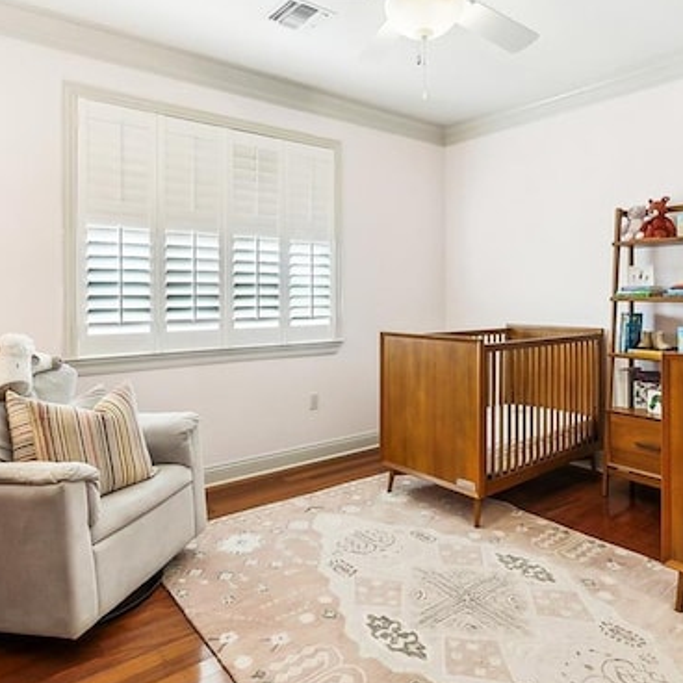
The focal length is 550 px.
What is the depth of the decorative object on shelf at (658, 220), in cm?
310.5
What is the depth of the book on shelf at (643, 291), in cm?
312.9
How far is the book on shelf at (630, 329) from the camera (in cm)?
319.5
